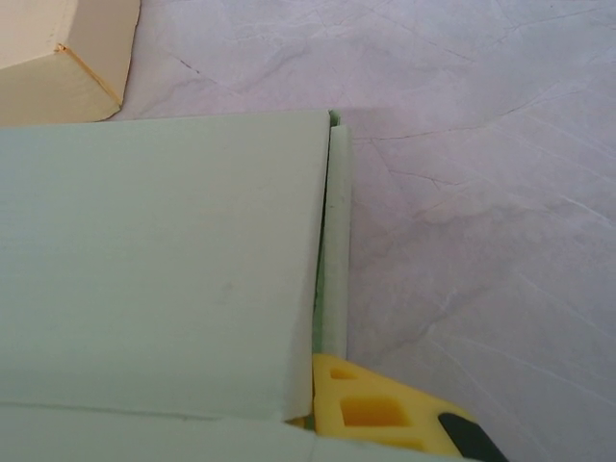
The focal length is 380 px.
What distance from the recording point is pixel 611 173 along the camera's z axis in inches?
5.31

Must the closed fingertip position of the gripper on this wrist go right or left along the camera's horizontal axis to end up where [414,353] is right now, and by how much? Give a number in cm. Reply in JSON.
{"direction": "right", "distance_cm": 3.7}

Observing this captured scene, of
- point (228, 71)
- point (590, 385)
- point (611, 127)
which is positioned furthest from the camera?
point (228, 71)

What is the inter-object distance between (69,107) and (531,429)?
0.809 feet

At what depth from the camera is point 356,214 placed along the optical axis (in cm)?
15.3

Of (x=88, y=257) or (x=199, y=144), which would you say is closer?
(x=88, y=257)

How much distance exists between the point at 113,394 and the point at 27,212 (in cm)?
6.9

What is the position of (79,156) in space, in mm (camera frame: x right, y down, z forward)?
(-72, -24, 120)

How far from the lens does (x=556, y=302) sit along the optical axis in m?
0.125

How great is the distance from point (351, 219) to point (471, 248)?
0.046 metres

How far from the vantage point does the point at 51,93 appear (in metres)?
0.191

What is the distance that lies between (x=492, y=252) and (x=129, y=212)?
0.120 m

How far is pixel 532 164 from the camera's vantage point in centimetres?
14.3

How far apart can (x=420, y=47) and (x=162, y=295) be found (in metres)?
0.161

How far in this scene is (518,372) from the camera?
0.397 ft

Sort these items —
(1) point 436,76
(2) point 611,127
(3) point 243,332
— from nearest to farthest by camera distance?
(3) point 243,332, (2) point 611,127, (1) point 436,76

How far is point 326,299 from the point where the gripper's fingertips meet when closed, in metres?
0.019

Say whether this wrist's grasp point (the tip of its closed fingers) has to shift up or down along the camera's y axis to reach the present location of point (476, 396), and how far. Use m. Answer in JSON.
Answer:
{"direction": "down", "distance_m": 0.018}

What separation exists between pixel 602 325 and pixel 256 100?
0.167m

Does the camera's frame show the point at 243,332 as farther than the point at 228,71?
No

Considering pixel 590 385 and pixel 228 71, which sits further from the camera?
pixel 228 71

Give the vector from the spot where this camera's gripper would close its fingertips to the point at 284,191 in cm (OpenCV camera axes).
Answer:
(-0.7, -4.6, 0.8)

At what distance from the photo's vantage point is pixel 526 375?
0.120 metres

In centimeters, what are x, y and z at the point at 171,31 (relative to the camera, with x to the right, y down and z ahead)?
(-7.8, -11.9, 22.2)

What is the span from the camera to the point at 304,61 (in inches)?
7.42

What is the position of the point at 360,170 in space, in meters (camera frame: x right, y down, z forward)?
(0.024, -0.026, 0.160)

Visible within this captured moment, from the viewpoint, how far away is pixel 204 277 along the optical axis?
82 millimetres
